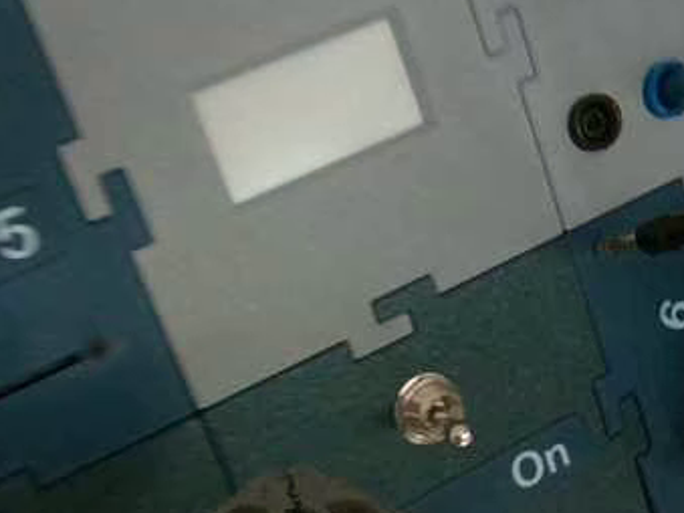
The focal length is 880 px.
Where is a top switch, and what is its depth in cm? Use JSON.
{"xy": [434, 411], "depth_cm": 20.4}
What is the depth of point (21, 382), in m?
0.178
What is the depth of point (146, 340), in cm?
18.5
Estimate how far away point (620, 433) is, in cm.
22.2
